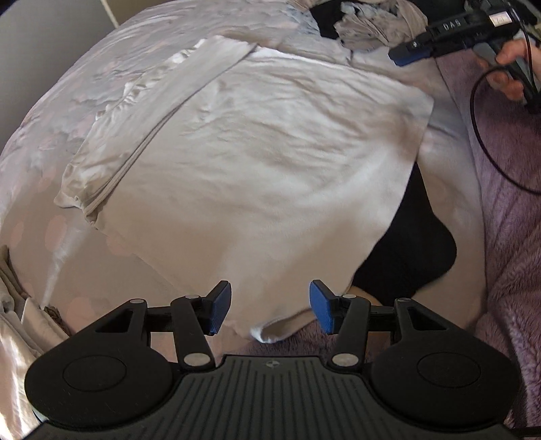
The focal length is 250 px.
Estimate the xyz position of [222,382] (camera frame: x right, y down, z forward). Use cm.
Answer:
(-1.2, 3.8, 5.2)

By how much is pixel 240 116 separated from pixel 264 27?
353mm

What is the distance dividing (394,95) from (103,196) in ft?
1.585

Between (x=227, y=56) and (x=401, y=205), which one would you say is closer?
(x=401, y=205)

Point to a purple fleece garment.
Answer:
[507, 237]

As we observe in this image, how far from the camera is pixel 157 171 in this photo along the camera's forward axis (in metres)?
0.330

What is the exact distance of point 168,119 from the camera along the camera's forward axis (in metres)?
0.375

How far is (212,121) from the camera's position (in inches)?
13.86

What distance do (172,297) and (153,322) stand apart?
18.9cm

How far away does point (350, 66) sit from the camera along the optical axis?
36.8 cm

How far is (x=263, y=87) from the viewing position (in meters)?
0.365

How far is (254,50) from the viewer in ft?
1.375

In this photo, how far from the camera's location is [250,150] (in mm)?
317

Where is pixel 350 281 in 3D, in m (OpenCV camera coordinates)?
(0.072, 0.051, 0.219)

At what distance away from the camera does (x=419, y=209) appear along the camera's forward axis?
0.229m

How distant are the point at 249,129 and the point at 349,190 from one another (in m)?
0.163

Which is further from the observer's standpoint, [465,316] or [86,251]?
[86,251]

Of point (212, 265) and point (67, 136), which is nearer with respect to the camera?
point (212, 265)
